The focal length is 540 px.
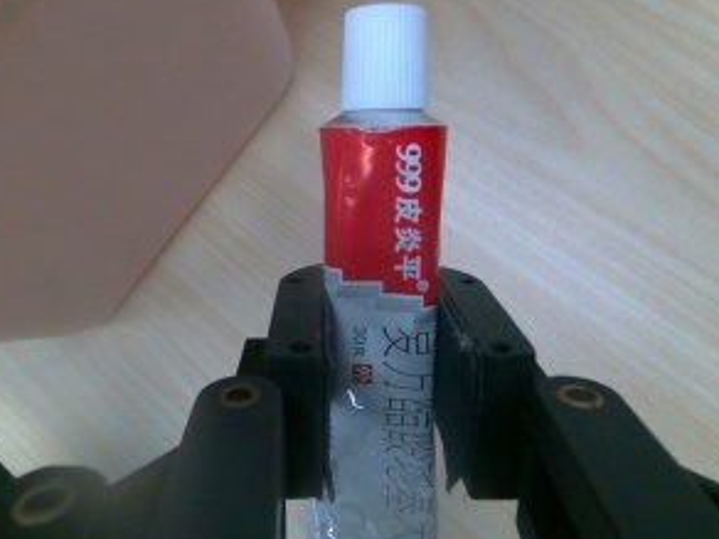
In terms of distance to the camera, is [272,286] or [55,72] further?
[272,286]

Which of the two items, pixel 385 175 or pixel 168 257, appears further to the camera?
pixel 168 257

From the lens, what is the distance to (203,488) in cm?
5.4

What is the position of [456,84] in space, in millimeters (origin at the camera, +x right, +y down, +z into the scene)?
(36, -68, 201)

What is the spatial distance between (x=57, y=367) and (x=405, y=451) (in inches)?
7.11

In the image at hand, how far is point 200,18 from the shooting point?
13.5 centimetres

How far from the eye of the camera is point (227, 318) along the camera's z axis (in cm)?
20.6

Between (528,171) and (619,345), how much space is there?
69 mm

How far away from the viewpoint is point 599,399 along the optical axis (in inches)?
2.81

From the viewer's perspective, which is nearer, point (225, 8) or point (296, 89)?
point (225, 8)

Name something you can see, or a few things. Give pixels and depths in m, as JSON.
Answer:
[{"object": "white cap", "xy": [382, 57], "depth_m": 0.084}, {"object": "ointment tube", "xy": [382, 235], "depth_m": 0.086}]

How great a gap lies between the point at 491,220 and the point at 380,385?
4.77 inches

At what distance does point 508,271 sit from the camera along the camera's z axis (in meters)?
0.196

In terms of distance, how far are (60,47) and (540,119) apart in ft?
0.512

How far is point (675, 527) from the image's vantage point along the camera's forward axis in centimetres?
5.1

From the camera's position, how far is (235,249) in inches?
8.16

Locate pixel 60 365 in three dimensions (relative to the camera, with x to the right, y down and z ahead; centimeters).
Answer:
(-12.4, 4.0, 21.4)

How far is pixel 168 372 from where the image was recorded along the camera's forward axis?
0.208 meters
